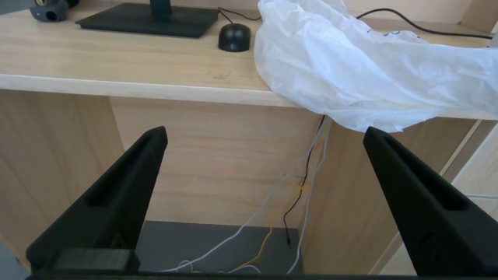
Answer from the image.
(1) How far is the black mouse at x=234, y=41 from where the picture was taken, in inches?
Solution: 15.5 in
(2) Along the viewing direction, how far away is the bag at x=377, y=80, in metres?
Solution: 0.222 m
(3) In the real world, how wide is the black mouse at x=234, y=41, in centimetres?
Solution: 4.9 cm
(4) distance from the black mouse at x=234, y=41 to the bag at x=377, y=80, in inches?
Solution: 9.6 in
